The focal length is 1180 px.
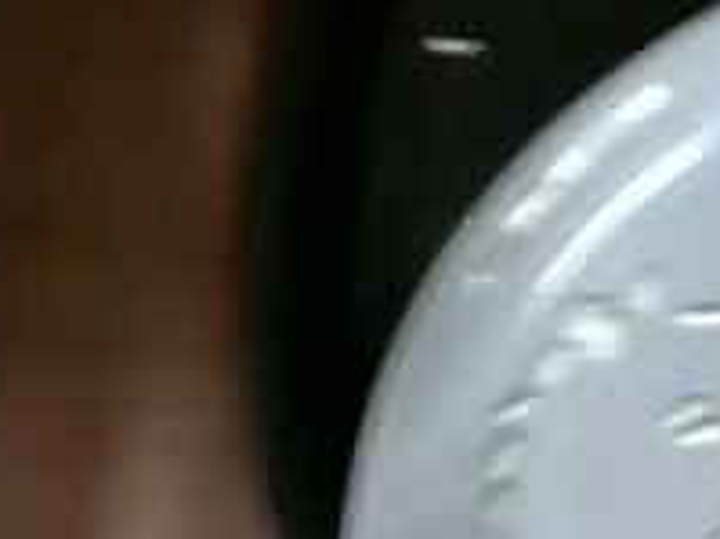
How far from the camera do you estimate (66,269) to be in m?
0.241

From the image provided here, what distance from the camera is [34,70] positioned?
0.247 metres

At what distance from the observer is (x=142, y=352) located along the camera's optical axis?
23.4 centimetres

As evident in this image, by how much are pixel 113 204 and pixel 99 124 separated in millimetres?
17

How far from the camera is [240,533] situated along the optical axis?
0.735 ft

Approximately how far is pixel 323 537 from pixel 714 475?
0.196ft

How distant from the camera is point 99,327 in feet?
0.781

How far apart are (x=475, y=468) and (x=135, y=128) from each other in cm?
9.7

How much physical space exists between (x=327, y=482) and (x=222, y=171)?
6.5 centimetres

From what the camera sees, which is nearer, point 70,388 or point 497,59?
point 497,59

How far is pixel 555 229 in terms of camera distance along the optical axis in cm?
18.8

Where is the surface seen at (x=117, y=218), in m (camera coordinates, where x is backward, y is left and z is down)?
(-0.237, 0.050, -0.010)

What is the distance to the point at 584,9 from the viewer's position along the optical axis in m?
0.204

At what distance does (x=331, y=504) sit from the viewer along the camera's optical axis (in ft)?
0.655

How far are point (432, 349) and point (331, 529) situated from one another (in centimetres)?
3.6

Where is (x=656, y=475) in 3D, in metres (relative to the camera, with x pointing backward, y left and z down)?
(-0.192, -0.043, 0.031)

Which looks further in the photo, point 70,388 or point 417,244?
point 70,388

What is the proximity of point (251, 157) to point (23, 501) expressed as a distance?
94mm

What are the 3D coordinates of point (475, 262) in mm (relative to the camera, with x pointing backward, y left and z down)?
(-187, -17, -1)

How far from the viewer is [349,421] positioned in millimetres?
204
